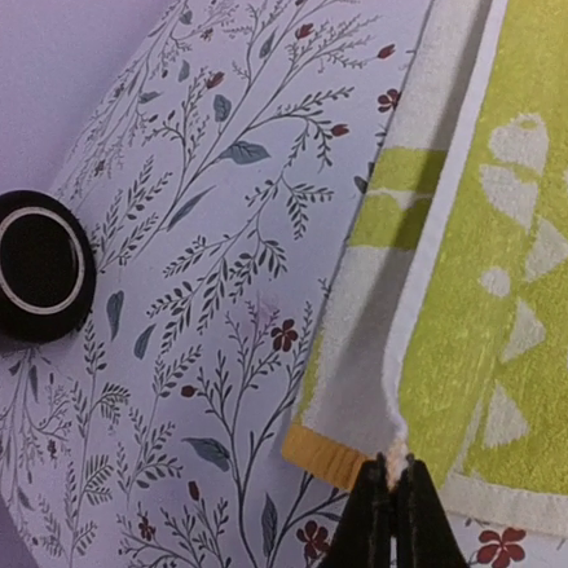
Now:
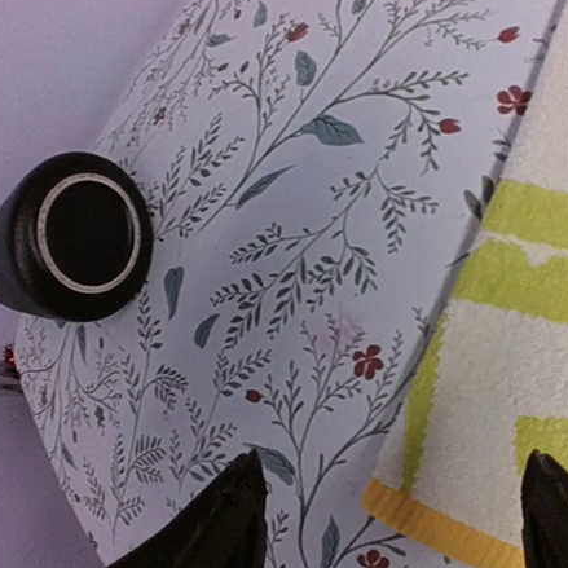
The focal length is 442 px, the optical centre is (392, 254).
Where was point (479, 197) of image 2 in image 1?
[365, 178]
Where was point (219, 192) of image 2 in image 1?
[152, 220]
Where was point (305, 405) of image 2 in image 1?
[234, 388]
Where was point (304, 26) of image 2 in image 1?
[221, 74]
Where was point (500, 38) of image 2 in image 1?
[379, 55]
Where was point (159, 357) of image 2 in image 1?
[104, 377]
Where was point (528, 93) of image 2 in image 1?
[401, 92]
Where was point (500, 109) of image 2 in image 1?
[380, 109]
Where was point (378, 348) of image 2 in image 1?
[292, 321]
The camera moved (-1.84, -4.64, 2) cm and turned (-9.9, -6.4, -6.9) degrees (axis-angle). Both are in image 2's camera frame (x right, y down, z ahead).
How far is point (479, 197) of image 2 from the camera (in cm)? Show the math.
In image 1: (365, 178)
Lens distortion: small
With the camera's turn undone = (365, 178) rotated by (9.9, 6.4, 6.9) degrees = (429, 96)
Shift in y = 96 - 197 = -101 px
Pixels from centre = 96 - 254 = -158 px
Depth = (focal length · move down - pixels from centre · move ahead) / shift = (442 · (-4.64) - (-158) · 2) / (-101) = (-2050.88 - (-316)) / (-101) = -1734.88 / (-101) = 17.2 cm
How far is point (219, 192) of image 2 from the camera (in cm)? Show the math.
In image 1: (152, 220)
Lens distortion: too large to triangulate
Depth ≈ 23.8 cm
